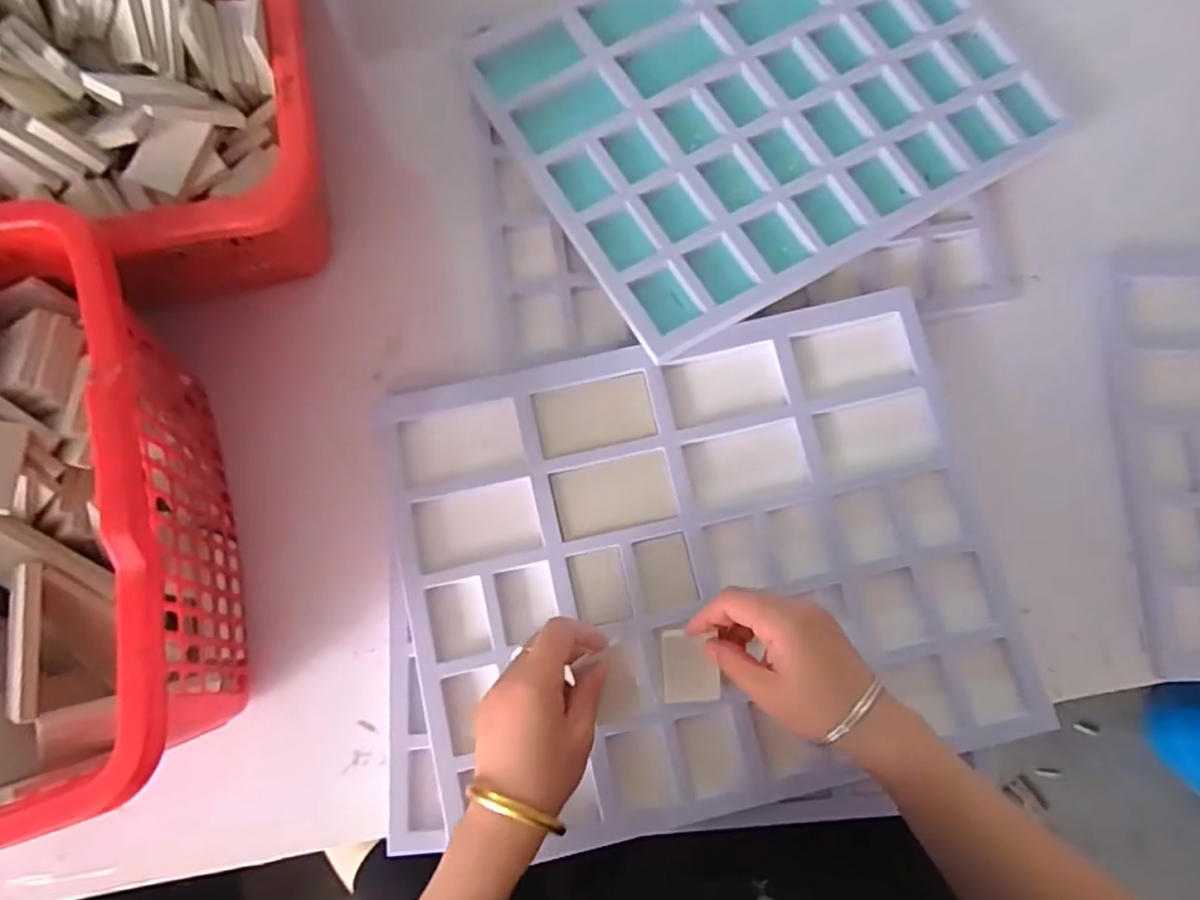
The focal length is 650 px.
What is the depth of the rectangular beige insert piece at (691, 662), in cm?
44.8
